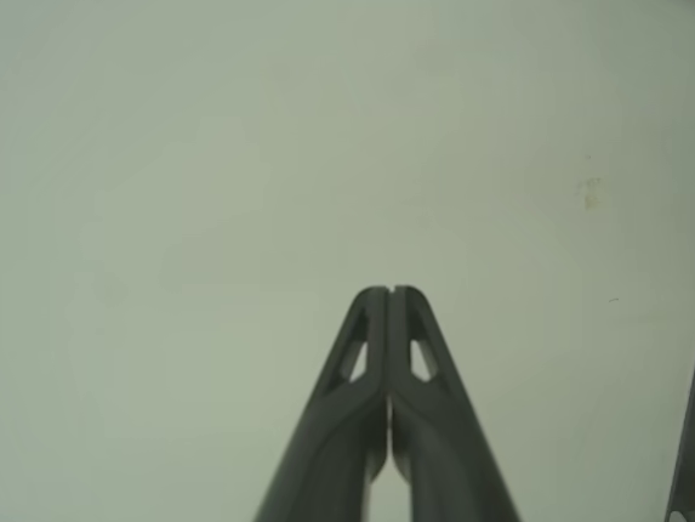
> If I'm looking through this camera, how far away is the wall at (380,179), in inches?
23.7
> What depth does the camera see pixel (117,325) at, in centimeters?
65.4
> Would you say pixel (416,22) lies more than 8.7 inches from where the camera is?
Yes
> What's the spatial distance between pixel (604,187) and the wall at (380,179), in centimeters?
23.9
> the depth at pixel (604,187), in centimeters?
61.2
